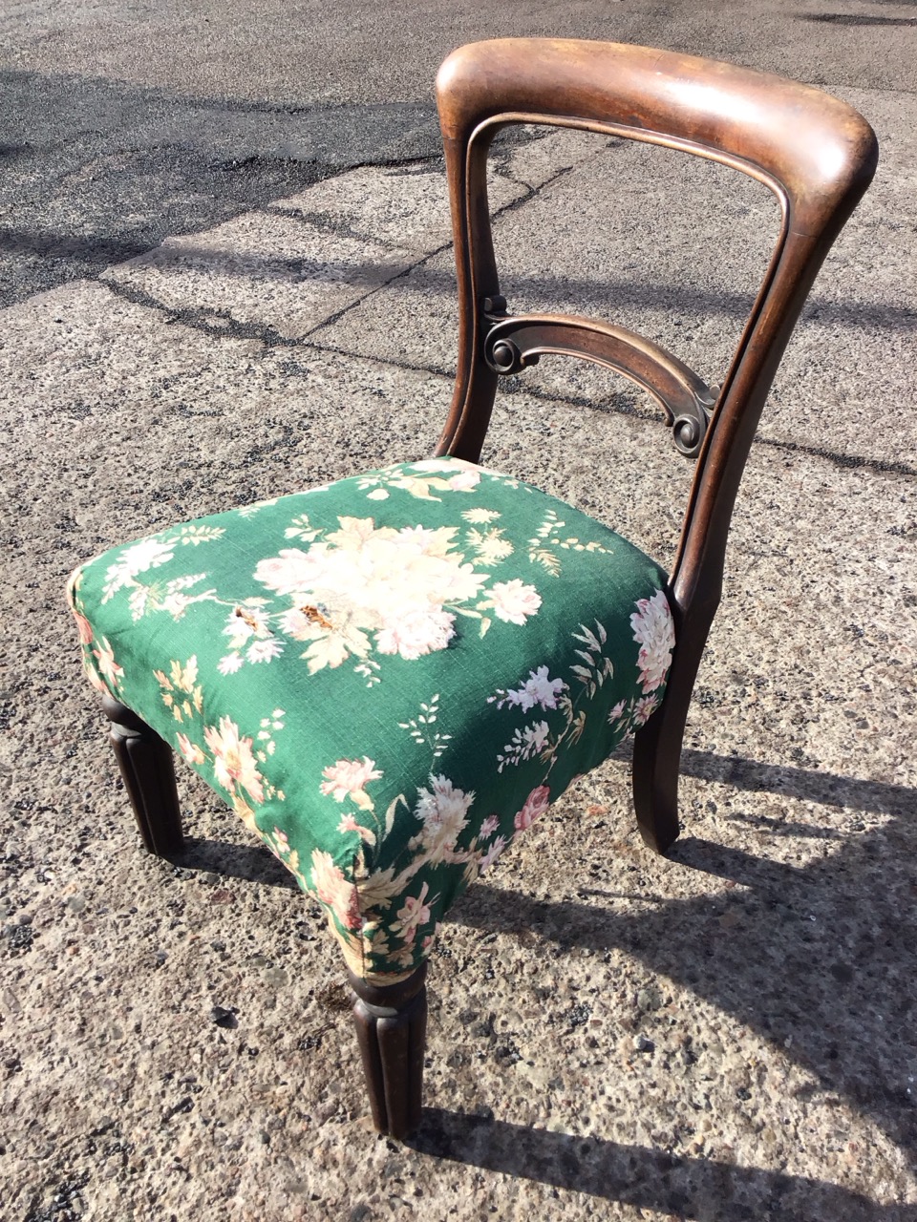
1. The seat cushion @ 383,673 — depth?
The camera is 51.7 inches from the seat cushion @ 383,673.
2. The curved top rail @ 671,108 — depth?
The camera is 53.3 inches from the curved top rail @ 671,108.
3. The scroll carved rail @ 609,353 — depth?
The camera is 59.3 inches from the scroll carved rail @ 609,353.
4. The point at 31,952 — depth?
The camera is 62.6 inches from the point at 31,952.
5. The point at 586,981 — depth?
The camera is 62.0 inches from the point at 586,981.
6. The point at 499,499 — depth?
The camera is 60.4 inches from the point at 499,499.
